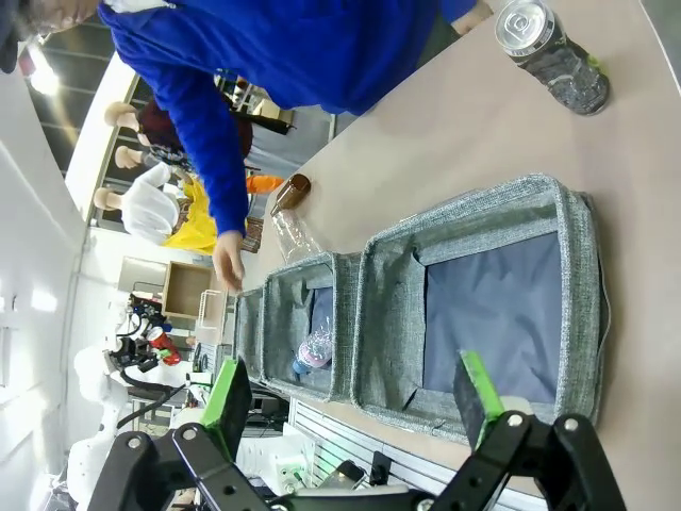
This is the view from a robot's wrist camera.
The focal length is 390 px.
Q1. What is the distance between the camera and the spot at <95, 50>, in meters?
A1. 4.072m.

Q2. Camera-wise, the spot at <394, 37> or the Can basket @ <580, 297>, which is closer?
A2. The Can basket @ <580, 297>.

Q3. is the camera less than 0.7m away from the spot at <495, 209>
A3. Yes.

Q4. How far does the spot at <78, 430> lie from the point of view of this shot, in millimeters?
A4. 3962mm.

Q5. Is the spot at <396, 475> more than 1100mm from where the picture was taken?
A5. No.

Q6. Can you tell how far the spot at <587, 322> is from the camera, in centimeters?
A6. 24.6cm.

